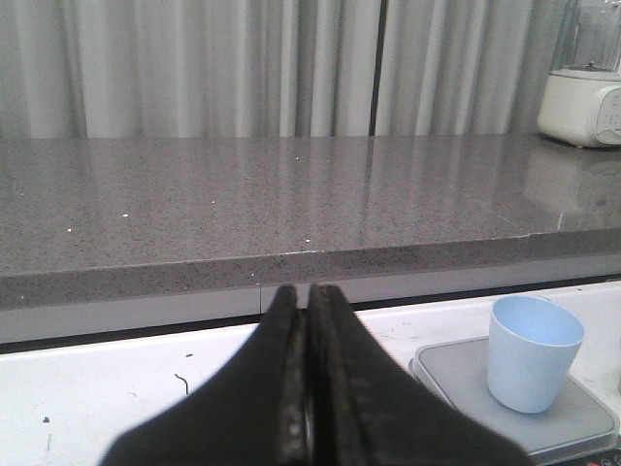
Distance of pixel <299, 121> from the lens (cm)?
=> 120.5 cm
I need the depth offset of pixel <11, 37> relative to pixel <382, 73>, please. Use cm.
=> -22.5 cm
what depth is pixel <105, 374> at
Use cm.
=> 50.8 cm
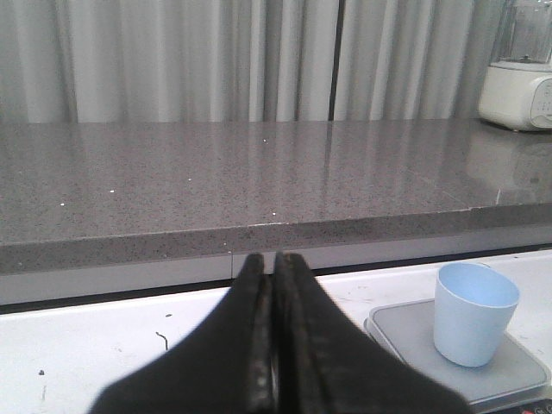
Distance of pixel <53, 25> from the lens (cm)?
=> 100.5 cm
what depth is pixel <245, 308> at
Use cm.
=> 8.8 cm
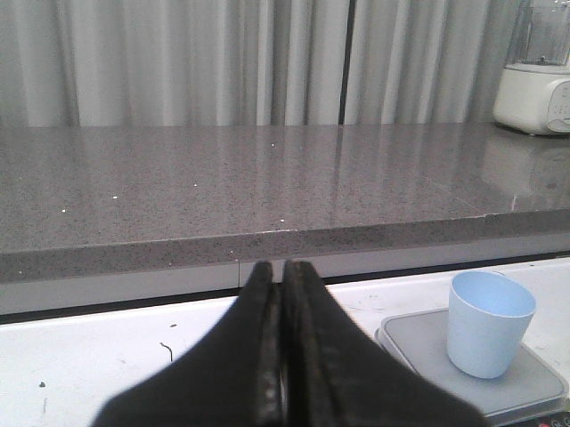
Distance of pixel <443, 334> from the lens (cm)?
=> 48.5 cm
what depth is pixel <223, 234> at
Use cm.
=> 56.5 cm
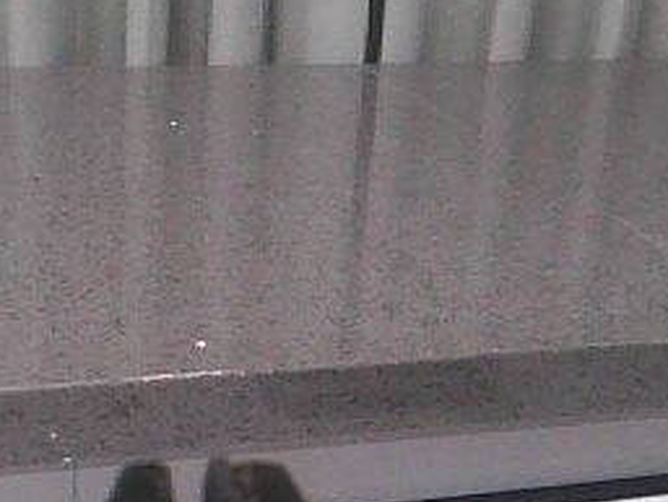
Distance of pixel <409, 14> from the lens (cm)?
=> 125.1 cm
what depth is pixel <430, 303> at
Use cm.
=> 68.1 cm
